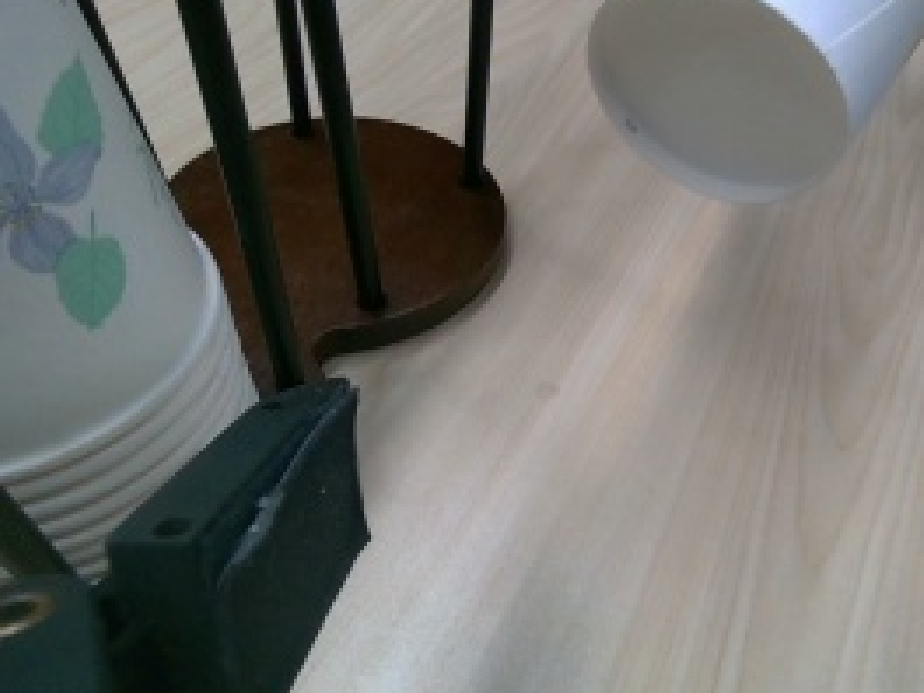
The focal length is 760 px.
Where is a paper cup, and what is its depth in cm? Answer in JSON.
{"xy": [750, 43], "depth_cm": 13.4}
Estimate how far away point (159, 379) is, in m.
0.128
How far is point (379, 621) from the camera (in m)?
0.163
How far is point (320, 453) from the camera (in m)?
0.087
